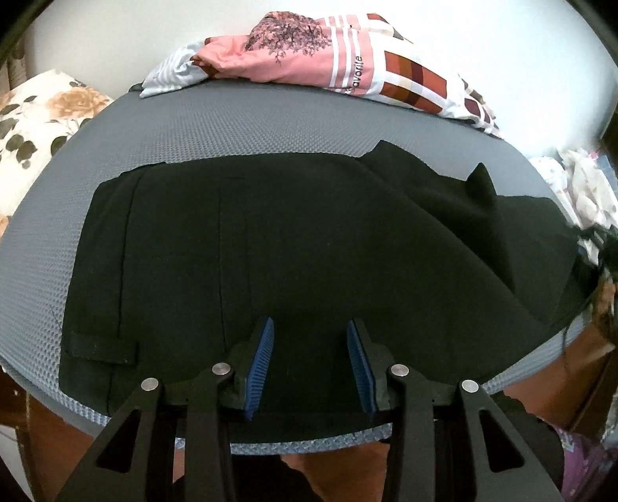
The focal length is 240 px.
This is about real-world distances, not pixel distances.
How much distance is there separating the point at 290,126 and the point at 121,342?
28.9cm

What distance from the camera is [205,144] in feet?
0.773

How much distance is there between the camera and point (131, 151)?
0.221 meters

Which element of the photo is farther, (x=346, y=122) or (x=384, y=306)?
(x=346, y=122)

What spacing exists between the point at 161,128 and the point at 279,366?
0.328 m

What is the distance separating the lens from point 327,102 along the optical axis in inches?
13.88

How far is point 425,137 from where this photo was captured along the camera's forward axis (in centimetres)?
33.8

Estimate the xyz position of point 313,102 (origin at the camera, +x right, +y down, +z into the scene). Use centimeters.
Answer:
(0.7, -24.2, 34.3)

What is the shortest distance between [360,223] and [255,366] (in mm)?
110

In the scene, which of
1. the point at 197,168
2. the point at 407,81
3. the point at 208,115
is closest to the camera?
the point at 197,168

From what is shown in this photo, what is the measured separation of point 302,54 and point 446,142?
0.296 m

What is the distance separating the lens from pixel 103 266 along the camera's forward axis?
0.114 meters

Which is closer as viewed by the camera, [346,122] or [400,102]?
[346,122]

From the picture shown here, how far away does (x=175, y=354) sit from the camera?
10.3 cm

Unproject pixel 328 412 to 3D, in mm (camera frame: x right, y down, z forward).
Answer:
(10, 81, 102)

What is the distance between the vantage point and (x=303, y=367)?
111 millimetres

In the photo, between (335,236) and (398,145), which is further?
(398,145)

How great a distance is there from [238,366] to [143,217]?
122mm

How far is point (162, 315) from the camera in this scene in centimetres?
11.1

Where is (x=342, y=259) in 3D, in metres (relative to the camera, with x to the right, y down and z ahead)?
(0.020, 0.005, 0.141)

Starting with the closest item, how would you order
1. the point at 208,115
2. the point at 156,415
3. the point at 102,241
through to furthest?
the point at 156,415
the point at 102,241
the point at 208,115

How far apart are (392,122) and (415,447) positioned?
16.59 inches

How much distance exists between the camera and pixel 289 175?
0.544 ft
